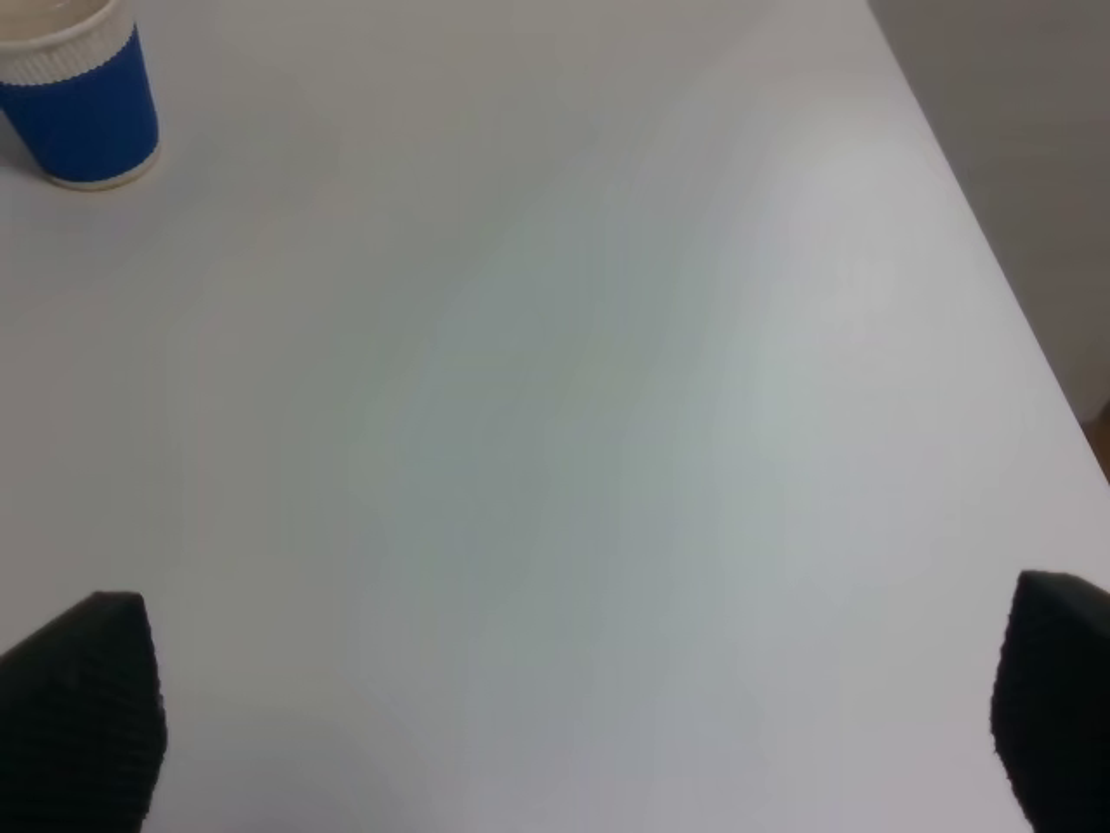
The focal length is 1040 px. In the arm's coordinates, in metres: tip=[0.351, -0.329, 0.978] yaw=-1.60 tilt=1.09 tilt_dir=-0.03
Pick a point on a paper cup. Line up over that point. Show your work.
Paper cup: at (75, 87)
Where the gripper would land: below the image
Offset right in the image ≈ -0.210 m
Offset up in the image ≈ 0.354 m
Image right, in the arm's axes = (cos(yaw), sin(yaw)) = (cos(-1.60), sin(-1.60)) = (-0.029, -1.000)
Image up, in the arm's axes = (-sin(yaw), cos(yaw)) = (1.000, -0.029)
Move = offset right * image right + offset up * image up = -0.210 * (-0.029, -1.000) + 0.354 * (1.000, -0.029) = (0.360, 0.200) m
Goal = tip + move = (0.351, -0.329) + (0.360, 0.200) = (0.711, -0.129) m
Distance to move = sqrt(0.360^2 + 0.200^2) = 0.412 m
Lined up to begin with (within 0.02 m)? 0.412 >= 0.02, so no
